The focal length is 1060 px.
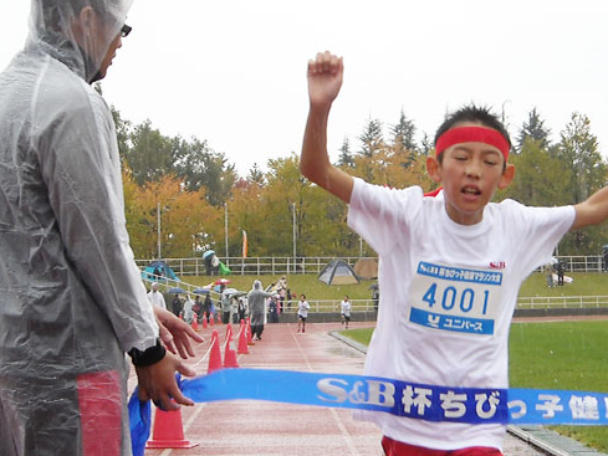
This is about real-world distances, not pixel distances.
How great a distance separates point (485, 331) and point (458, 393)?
28cm

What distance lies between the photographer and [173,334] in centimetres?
363

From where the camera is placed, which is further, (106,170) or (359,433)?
(359,433)

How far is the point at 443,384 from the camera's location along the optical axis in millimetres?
4095

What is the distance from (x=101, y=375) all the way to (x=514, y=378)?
14.9 m

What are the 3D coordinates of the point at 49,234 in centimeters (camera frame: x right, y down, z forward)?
(-74, 2, 309)

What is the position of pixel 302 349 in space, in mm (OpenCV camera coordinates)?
(-31, 3296, 28556)

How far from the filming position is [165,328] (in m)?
3.58

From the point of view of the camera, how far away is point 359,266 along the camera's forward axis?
72.5 m

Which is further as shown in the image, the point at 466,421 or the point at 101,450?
the point at 466,421

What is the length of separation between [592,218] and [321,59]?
1447 millimetres

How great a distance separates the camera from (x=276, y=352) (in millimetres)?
27368

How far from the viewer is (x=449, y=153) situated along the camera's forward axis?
4.36 metres

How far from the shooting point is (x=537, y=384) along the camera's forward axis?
1573 cm

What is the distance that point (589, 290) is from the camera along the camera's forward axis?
66.6 m

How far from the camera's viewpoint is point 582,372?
58.3 ft

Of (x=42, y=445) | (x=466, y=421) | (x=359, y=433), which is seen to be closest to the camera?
(x=42, y=445)

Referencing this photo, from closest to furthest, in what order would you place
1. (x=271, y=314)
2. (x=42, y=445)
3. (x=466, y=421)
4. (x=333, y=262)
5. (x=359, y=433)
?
(x=42, y=445)
(x=466, y=421)
(x=359, y=433)
(x=271, y=314)
(x=333, y=262)

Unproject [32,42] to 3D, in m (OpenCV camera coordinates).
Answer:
(-0.87, -0.59, 3.40)

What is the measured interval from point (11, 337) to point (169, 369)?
18.7 inches

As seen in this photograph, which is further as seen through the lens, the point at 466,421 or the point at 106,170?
the point at 466,421

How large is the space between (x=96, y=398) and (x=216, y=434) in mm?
8893

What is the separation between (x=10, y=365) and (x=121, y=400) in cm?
33
